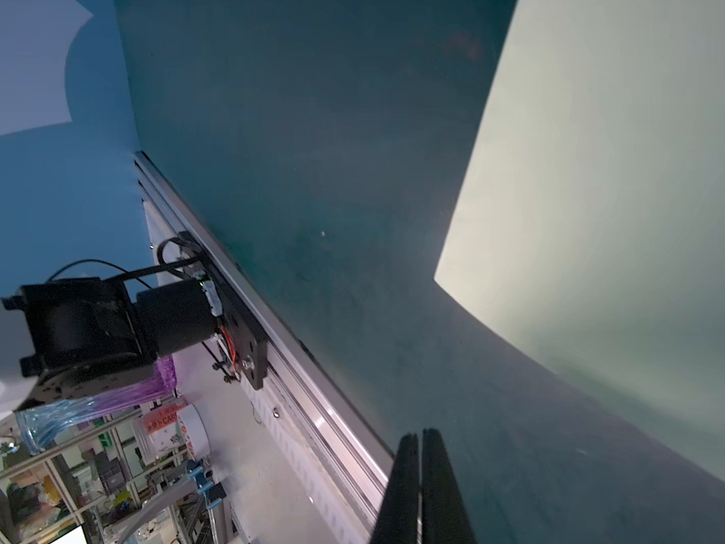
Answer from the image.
What's the depth of the surface at (716, 137) in this frame? The camera sees the surface at (716, 137) at a depth of 64 mm.
How long would a straight line from the surface at (438, 73) to the surface at (524, 335) be? Measured point to point, the surface at (438, 73) and the surface at (524, 335) are 92 mm apart.
please estimate depth for the surface at (391, 390) The surface at (391, 390) lies at roughly 190 mm from the camera.
